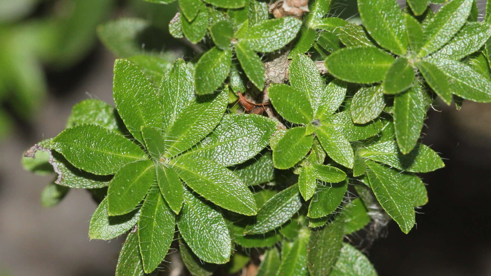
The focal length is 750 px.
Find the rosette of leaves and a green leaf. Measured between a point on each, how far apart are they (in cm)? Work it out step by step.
Rosette of leaves: at (165, 170), depth: about 11.7 cm
Green leaf: at (96, 149), depth: about 11.6 cm
Offset across the image: about 1.1 cm
Depth offset = 11.7 - 11.6 = 0.1 cm
Total distance = sqrt(offset across the image^2 + depth offset^2) = sqrt(1.1^2 + 0.1^2) = 1.1 cm
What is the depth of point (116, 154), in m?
0.117
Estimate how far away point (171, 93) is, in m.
0.120
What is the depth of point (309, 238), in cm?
12.9
